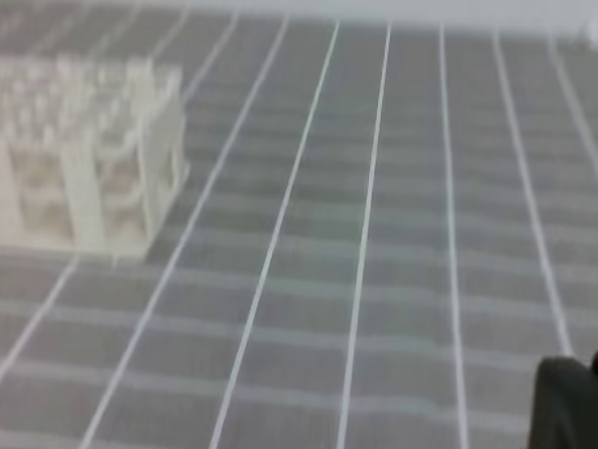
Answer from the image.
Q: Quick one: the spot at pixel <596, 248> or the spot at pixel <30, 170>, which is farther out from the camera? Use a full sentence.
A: Between the spot at pixel <30, 170> and the spot at pixel <596, 248>, the one lying at greater depth is the spot at pixel <596, 248>.
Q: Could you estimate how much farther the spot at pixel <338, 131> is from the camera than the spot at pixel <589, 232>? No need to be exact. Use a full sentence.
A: Depth-wise, the spot at pixel <338, 131> exceeds the spot at pixel <589, 232> by 10 cm.
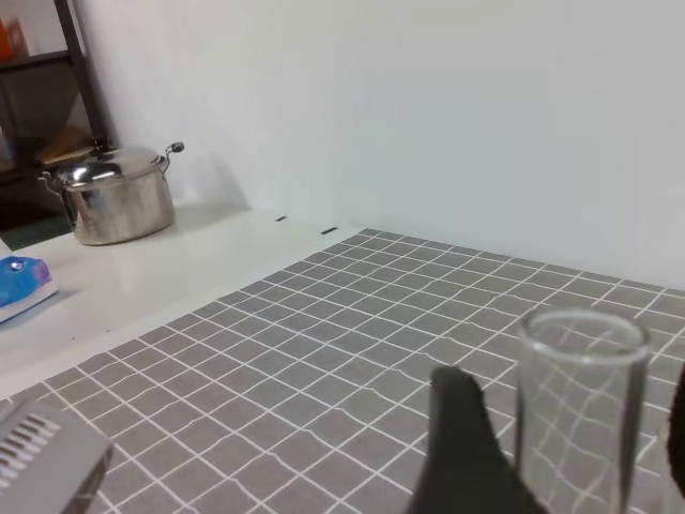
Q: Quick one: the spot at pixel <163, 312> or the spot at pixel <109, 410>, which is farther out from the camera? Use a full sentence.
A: Between the spot at pixel <109, 410> and the spot at pixel <163, 312>, the one lying at greater depth is the spot at pixel <163, 312>.
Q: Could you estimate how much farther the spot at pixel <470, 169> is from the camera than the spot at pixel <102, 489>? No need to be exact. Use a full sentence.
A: Depth-wise, the spot at pixel <470, 169> exceeds the spot at pixel <102, 489> by 32 cm.
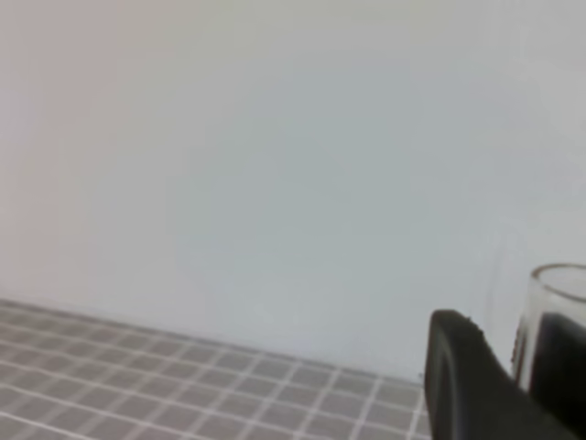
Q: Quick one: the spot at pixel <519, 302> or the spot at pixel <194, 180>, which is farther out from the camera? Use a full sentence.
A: Between the spot at pixel <194, 180> and the spot at pixel <519, 302>, the one lying at greater depth is the spot at pixel <194, 180>.
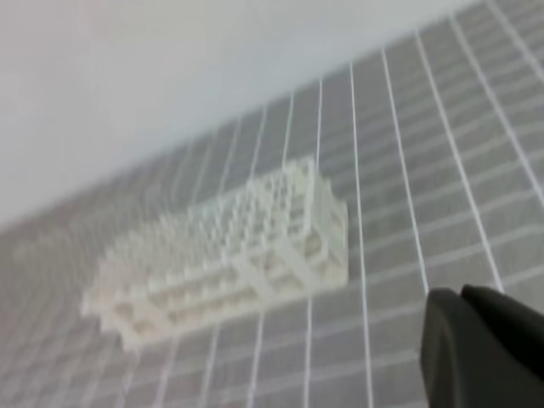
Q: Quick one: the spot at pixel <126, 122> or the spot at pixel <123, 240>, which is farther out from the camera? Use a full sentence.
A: Between the spot at pixel <123, 240> and the spot at pixel <126, 122>, the one lying at greater depth is the spot at pixel <126, 122>.
